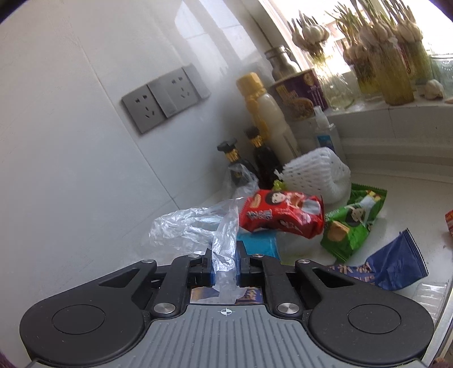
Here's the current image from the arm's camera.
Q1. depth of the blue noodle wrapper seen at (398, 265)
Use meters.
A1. I'd estimate 0.143 m.

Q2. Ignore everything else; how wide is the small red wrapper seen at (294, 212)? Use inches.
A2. Around 1.8 in, I'd say.

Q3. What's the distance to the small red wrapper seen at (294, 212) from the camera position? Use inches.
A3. 9.2 in or so.

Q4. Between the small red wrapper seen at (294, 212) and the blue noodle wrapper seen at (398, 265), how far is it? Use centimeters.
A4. Just about 13.2 cm.

